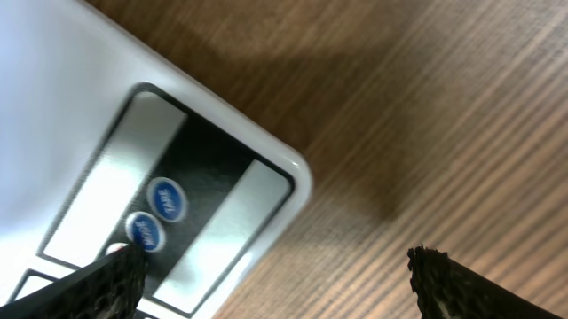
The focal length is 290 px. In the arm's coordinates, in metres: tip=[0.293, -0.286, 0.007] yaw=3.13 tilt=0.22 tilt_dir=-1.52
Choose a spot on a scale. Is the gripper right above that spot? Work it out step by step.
Scale: pixel (130, 151)
Spot straight below the gripper: (283, 233)
Error right in the picture ≈ -0.044 m
Error up in the picture ≈ 0.037 m
Picture right, in the arm's axes = (cos(yaw), sin(yaw)) = (cos(3.13), sin(3.13)) = (-1.000, 0.012)
Picture up, in the arm's axes = (-sin(yaw), cos(yaw)) = (-0.012, -1.000)
Move = error right × picture right + error up × picture up = -0.044 × (-1.000, 0.012) + 0.037 × (-0.012, -1.000) = (0.044, -0.038) m
Goal = tip + move = (0.293, -0.286) + (0.044, -0.038) = (0.337, -0.324) m
Distance to move = √(0.044² + (-0.038)²) = 0.058 m
Lined up (within 0.02 m)? 0.058 ≥ 0.02, so no
